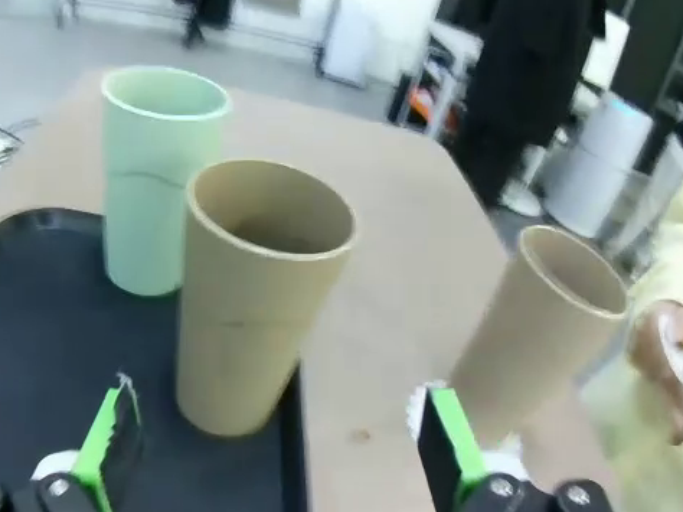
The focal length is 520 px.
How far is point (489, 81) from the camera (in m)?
1.883
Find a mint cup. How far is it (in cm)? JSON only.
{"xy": [159, 173], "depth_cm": 32.4}
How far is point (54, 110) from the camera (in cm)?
61.6
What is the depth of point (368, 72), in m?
3.915
